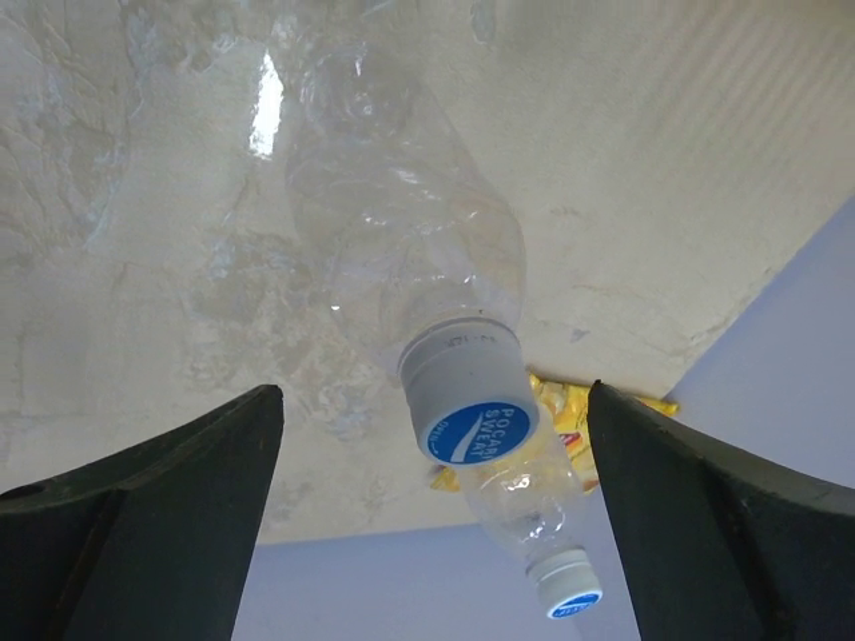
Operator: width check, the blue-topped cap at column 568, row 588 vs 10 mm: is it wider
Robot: Yes.
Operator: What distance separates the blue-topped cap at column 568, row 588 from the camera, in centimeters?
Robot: Roughly 24.8 cm from the viewpoint.
